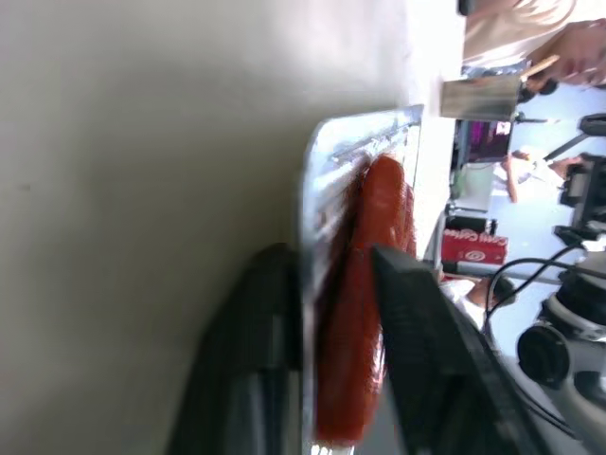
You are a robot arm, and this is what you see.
what is distance of the spot at pixel 197,32 to the camera
Measure in millimetres.

73 mm.

How far does the spot at pixel 143,150 sit from the spot at pixel 74,106 (millimetres)?

13 mm.

Please report the distance between the lens and the spot at pixel 143,150. Measure in millimetres.

67 mm.

Which sits closer to the camera, the spot at pixel 597,345 or the spot at pixel 121,47, in this frame?

The spot at pixel 121,47.

What's the range from the camera to the spot at pixel 584,389 (millimetres)?

388 mm.

dist the spot at pixel 597,345 to the spot at pixel 197,32 (millimetres)?

501 mm.

Say how far the spot at pixel 121,47 is from the spot at pixel 168,171. Measure in millimetres.

22 mm.

